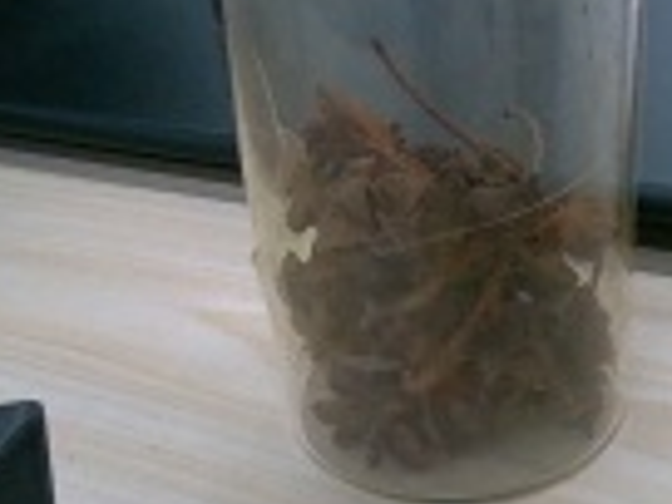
What's the depth to point column 22, row 269?
=> ~272 millimetres
Need depth of point column 328, row 185 from the camera.
=> ~161 millimetres
camera to point column 239, row 437 distance pls
=> ~205 millimetres
From the camera's point of view, which is nearer: point column 170, row 244 or point column 249, row 126?
=> Point column 249, row 126
Is point column 96, row 56 or point column 397, row 254 the nearer one?
=> Point column 397, row 254
Now find how far point column 96, row 56 is from point column 249, row 126.
=> ~225 millimetres
